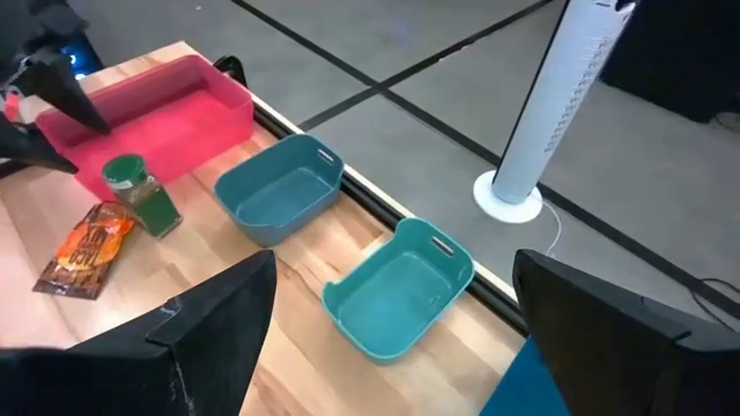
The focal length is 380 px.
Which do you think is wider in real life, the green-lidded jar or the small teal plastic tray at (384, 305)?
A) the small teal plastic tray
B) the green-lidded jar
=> A) the small teal plastic tray
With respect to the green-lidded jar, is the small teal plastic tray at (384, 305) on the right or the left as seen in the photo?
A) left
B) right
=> B) right
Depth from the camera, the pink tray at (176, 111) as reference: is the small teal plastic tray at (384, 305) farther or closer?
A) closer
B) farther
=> A) closer
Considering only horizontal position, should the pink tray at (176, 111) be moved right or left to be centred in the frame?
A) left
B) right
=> B) right
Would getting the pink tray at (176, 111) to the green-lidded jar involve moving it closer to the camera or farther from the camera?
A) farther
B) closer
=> B) closer
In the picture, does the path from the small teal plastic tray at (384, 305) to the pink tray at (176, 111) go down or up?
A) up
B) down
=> A) up
